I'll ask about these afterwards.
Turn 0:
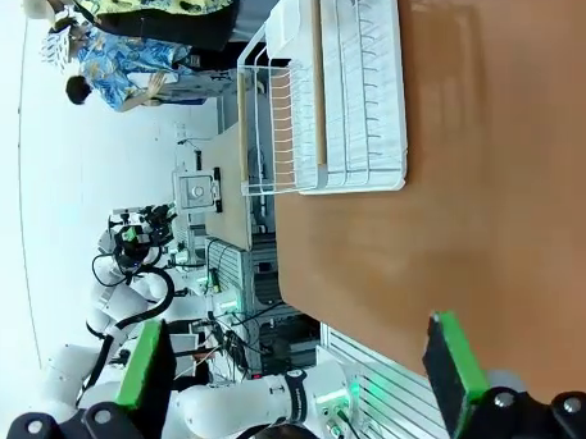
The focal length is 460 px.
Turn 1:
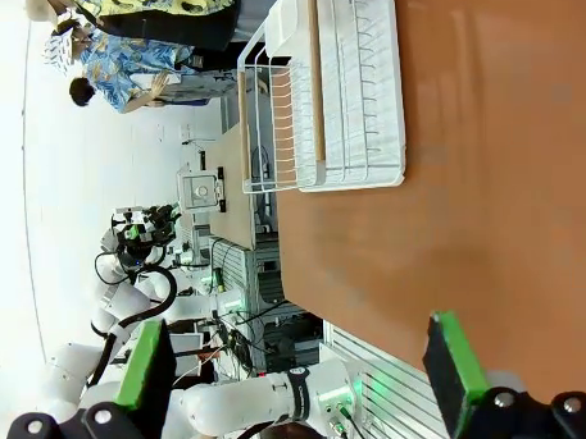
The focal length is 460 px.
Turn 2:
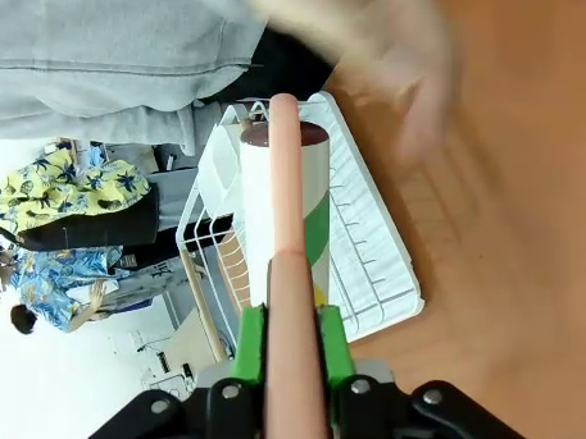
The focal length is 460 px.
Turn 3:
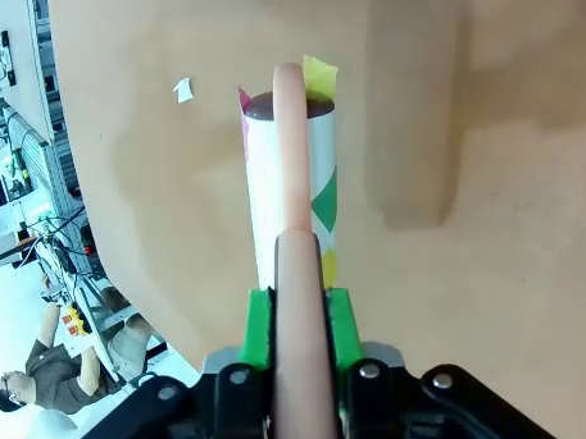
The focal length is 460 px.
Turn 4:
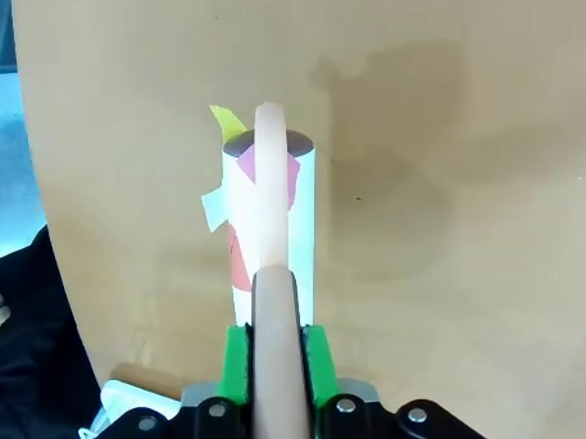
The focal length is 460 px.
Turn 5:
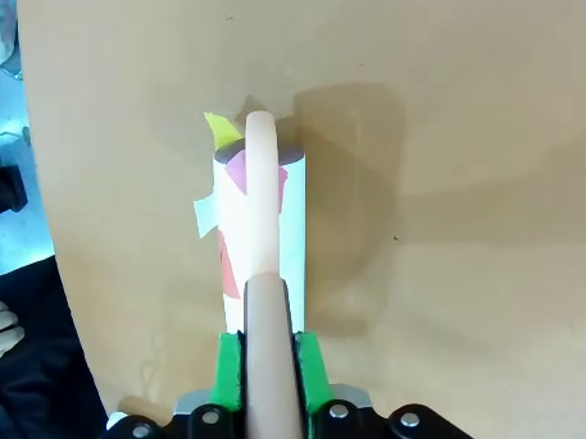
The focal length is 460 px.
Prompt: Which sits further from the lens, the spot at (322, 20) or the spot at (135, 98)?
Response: spot at (135, 98)

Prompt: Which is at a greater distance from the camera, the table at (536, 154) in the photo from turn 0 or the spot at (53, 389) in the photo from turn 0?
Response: spot at (53, 389) in the photo from turn 0

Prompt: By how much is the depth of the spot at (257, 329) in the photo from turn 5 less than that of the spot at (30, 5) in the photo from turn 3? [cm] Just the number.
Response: 118.1

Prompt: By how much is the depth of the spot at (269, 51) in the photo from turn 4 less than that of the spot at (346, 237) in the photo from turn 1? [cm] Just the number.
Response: 61.8

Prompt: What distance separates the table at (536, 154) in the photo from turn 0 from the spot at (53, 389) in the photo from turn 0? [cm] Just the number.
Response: 103.9

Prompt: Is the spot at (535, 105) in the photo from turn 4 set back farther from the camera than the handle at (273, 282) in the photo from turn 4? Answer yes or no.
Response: yes

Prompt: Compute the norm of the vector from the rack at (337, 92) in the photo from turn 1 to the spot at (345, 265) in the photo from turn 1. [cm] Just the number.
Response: 33.4

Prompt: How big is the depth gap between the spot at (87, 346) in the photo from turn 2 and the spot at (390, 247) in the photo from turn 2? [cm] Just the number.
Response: 462.5

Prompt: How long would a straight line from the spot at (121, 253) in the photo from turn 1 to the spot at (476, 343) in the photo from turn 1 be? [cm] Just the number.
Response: 85.8

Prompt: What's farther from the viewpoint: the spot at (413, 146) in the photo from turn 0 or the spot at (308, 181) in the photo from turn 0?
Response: spot at (308, 181) in the photo from turn 0

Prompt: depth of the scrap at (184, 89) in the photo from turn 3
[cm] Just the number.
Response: 41.2

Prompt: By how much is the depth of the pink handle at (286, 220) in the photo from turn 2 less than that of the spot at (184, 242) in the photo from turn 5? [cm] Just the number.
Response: 11.6

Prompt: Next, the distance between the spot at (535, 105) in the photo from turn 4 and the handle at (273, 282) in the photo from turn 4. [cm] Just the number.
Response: 17.0

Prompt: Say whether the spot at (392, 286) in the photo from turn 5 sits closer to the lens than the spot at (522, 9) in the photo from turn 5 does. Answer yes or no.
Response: no

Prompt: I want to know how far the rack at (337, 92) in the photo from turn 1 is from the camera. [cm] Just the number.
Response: 87.6

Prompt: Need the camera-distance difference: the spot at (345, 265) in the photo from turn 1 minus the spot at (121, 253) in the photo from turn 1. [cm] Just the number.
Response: -19.6

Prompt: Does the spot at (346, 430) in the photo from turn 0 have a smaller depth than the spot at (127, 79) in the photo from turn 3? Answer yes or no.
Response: no

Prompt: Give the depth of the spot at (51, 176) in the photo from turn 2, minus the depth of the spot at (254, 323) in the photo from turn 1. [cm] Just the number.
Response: -44.1

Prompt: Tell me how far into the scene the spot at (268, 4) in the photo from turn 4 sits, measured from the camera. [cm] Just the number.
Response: 25.4

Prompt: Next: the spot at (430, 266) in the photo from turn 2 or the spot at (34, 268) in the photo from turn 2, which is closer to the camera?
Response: spot at (430, 266) in the photo from turn 2

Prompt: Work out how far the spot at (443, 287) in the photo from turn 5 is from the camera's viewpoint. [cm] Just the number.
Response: 23.3

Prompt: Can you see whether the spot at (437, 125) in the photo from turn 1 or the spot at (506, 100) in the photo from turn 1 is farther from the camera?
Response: spot at (437, 125) in the photo from turn 1

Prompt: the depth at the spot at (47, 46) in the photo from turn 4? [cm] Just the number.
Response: 32.5

